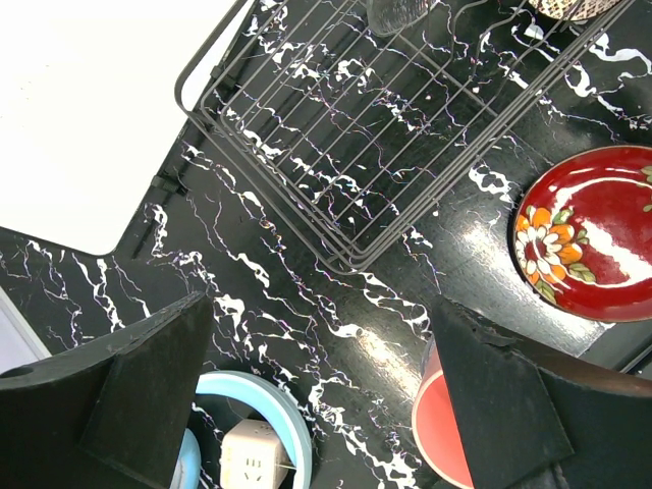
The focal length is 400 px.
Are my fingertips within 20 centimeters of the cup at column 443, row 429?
Yes
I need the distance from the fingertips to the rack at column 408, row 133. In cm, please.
32.7 centimeters
